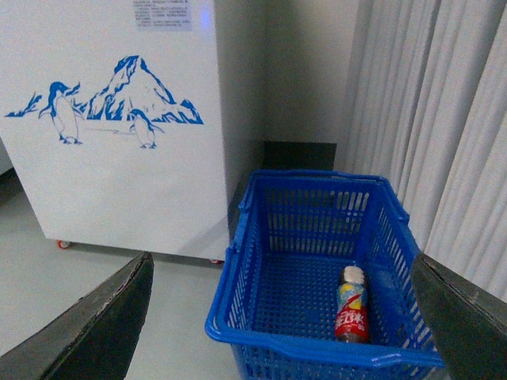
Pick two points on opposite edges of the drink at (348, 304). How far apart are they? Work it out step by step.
Actual size: about 5.4 cm
Opposite edges: (338, 304), (366, 304)
Size in the image = 366 - 338 = 28 px
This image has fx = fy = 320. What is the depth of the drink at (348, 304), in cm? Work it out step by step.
Distance from the camera = focal length * actual size / size in the image = 320 * 5.4 / 28 = 61.7 cm
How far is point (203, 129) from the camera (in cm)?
57.8
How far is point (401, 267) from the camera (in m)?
0.492
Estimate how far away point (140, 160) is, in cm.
61.4
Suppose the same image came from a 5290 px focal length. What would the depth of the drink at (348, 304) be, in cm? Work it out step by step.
Distance from the camera = focal length * actual size / size in the image = 5290 * 5.4 / 28 = 1020.2 cm
